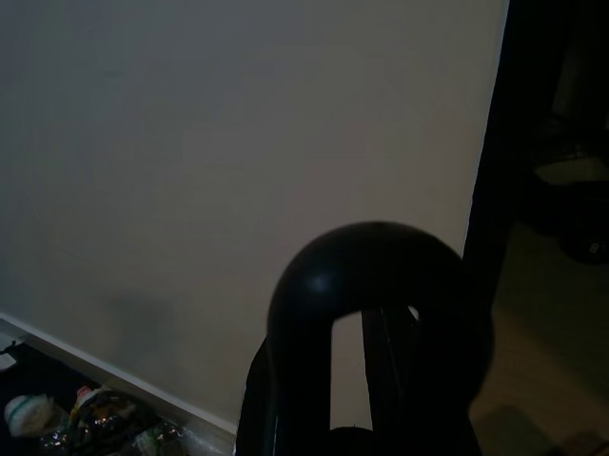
> Estimate the true distance between the spot at pixel (265, 163) and the spot at pixel (237, 191).
5.2 centimeters
> Farther one, the spot at pixel (361, 141) or the spot at pixel (265, 163)?
The spot at pixel (265, 163)
> dist the spot at pixel (135, 372) to the spot at pixel (228, 14)?
72.2 centimeters
> distance camera the spot at pixel (353, 68)
27.7 centimeters
> nearer the camera? the spot at pixel (228, 14) or the spot at pixel (135, 372)
The spot at pixel (228, 14)
